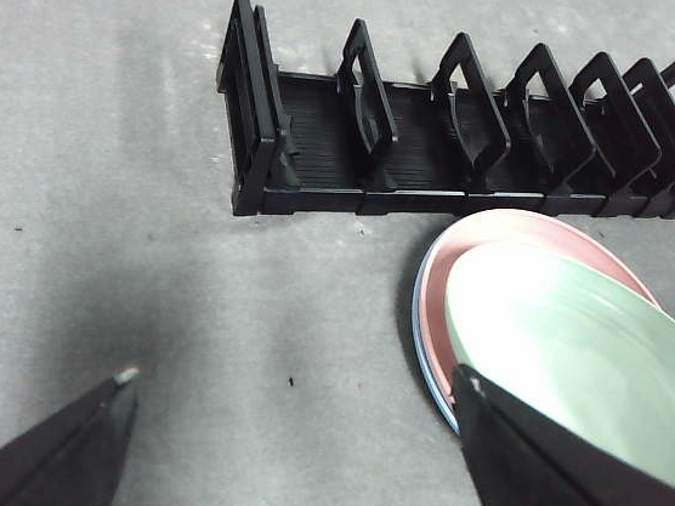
For the part of the black plate rack at column 443, row 143 to be deleted by the crop, which half of the frame should be trimmed off, left or right? right
Of two statements, 'the black plate rack at column 443, row 143 is left of the centre' and 'the black plate rack at column 443, row 143 is right of the centre', which is false, the first or the second? the first
